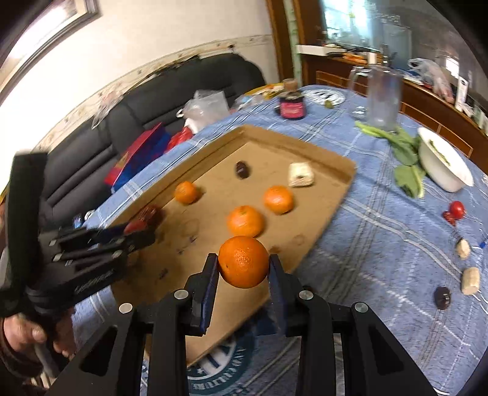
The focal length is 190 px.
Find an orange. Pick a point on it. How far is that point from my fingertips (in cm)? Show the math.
Where the fingertips would meet: at (242, 261), depth: about 12.9 cm
Orange: at (243, 257), depth: about 10.1 cm
Forward = object depth - fingertip depth = 10.1 - 12.9 = -2.8 cm
Right of the fingertips: about 0.0 cm
Down from the fingertips: about -1.0 cm
Total distance = sqrt(forward^2 + right^2 + down^2) = sqrt((-2.8)^2 + 0.0^2 + (-1.0)^2) = 3.0 cm
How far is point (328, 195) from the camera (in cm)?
22.1
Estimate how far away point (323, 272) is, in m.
0.167
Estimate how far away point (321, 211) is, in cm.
20.8
